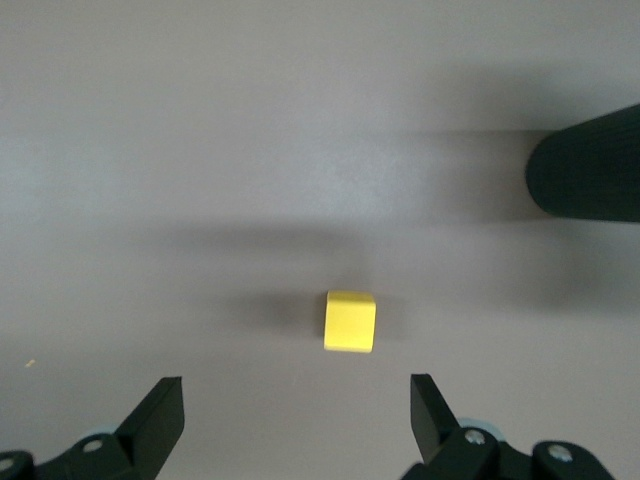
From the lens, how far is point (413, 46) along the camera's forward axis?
0.41 meters

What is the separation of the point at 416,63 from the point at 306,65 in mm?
118

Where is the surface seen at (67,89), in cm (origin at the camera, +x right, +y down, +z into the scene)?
(-28.3, -16.9, 42.5)

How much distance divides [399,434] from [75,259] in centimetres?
42.8

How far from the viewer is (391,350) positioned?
44.2cm

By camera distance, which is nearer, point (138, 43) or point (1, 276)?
point (138, 43)

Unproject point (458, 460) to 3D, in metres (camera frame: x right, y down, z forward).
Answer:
(0.034, 0.054, 0.095)

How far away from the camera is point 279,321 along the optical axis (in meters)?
0.44

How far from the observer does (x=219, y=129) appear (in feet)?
1.39

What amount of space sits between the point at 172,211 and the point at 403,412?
0.35m

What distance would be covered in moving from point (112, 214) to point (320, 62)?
0.29 m

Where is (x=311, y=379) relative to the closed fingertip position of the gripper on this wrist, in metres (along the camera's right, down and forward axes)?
(-0.002, 0.100, 0.284)

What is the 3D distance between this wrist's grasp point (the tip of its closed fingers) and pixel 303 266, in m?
0.28

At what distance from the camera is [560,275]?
429 mm

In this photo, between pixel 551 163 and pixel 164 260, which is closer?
pixel 551 163

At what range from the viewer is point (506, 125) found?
0.42m

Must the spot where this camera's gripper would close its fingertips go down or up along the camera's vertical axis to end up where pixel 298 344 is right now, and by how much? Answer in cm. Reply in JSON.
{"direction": "down", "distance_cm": 5.9}

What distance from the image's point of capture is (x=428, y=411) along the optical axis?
12.2 cm

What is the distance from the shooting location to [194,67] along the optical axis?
0.42 m

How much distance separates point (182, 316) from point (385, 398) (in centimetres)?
25.3

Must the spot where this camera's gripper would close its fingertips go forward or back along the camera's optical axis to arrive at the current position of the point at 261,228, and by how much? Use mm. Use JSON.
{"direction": "forward", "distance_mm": 270}

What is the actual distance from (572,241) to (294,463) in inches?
16.12

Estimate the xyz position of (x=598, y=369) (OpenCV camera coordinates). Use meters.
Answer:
(0.315, 0.146, 0.438)

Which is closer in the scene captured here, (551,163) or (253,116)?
(551,163)

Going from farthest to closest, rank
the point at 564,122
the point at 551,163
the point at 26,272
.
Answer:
1. the point at 26,272
2. the point at 564,122
3. the point at 551,163

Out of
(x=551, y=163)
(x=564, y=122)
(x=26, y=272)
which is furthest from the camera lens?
(x=26, y=272)

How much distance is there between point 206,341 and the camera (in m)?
0.45
